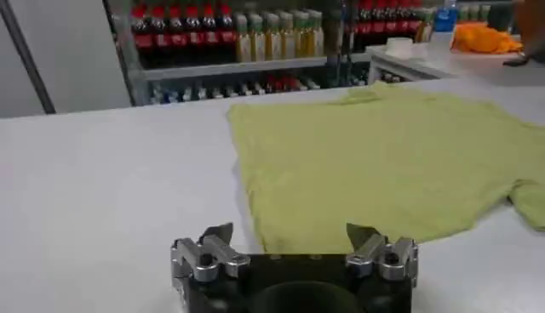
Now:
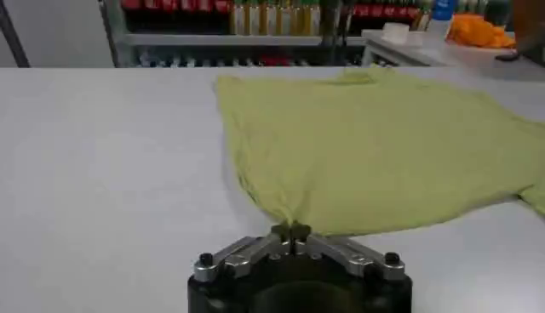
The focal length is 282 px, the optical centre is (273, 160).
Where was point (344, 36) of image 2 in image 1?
[348, 54]
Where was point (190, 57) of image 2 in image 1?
[200, 86]
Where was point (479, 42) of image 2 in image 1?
[485, 49]
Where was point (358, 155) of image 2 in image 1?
[369, 176]
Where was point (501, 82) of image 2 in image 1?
[511, 88]
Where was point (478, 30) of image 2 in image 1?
[482, 37]
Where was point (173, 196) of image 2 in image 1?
[194, 229]
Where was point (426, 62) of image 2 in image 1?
[431, 73]
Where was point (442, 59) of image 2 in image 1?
[448, 69]
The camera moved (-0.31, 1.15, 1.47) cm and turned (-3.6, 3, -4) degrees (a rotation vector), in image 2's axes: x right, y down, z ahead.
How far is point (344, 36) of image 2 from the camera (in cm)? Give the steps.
Same point in image 1: (348, 54)
Lens distortion: small
Without the rotation = (348, 54) rotated by (3.6, -3, 4) degrees = (342, 40)
Disparity in y = 40 - 36 = 4 px, too small to triangulate
Depth ≈ 128.0 cm
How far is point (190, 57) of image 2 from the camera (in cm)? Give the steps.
Same point in image 1: (200, 86)
Lens distortion: small
Without the rotation = (200, 86) rotated by (3.6, -3, 4) degrees = (189, 60)
Disparity in y = 60 - 57 = 3 px, too small to triangulate
Depth ≈ 139.1 cm
